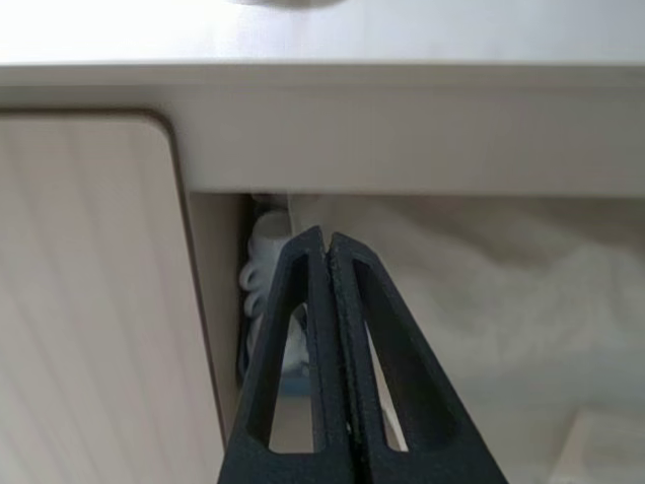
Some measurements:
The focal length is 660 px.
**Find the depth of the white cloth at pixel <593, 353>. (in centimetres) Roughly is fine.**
Approximately 74 cm.

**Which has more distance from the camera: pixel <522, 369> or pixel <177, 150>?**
Pixel <522, 369> is the more distant one.

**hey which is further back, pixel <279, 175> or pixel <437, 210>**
Pixel <437, 210> is farther.

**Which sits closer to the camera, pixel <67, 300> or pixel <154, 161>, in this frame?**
Pixel <154, 161> is closer to the camera.

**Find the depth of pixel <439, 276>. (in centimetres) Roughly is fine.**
I'd estimate 74 cm.

